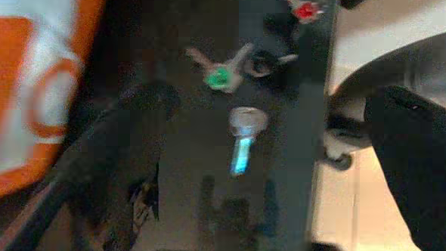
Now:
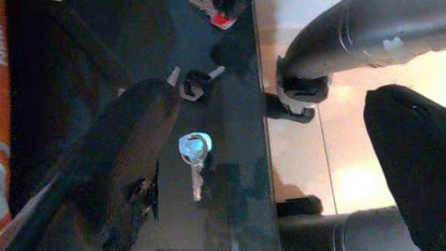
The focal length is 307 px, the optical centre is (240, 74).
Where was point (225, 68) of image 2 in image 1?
[298, 57]
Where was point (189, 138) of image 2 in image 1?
[244, 112]
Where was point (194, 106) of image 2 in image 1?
[256, 85]
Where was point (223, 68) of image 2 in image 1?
[295, 56]
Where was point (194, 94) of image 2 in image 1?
[260, 72]
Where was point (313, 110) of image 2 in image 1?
[352, 158]
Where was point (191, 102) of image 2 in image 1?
[256, 78]
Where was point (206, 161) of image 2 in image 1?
[255, 141]
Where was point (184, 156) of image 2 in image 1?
[232, 128]
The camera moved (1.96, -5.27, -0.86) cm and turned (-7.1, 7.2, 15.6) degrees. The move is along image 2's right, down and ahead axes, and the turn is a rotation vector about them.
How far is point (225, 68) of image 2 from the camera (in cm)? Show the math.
Same point in image 1: (298, 57)
Lens distortion: small
With the camera's turn undone = (298, 57) rotated by (7.1, -7.2, -15.6) degrees = (248, 9)
Parallax in y = 9 - 68 = -59 px
Pixels from centre = 9 - 74 = -65 px
Depth = (focal length * move down - pixels from centre * move ahead) / parallax = (307 * (-5.27) - (-65) * (-0.86)) / (-59) = (-1617.89 - 55.9) / (-59) = -1673.79 / (-59) = 28.4 cm
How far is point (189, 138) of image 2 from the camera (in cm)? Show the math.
Same point in image 1: (244, 112)
Lens distortion: small
With the camera's turn undone = (244, 112) rotated by (7.1, -7.2, -15.6) degrees = (211, 77)
Parallax in y = 77 - 138 = -61 px
Pixels from centre = 77 - 74 = 3 px
Depth = (focal length * move down - pixels from centre * move ahead) / parallax = (307 * (-5.27) - 3 * (-0.86)) / (-61) = (-1617.89 - (-2.58)) / (-61) = -1615.31 / (-61) = 26.5 cm
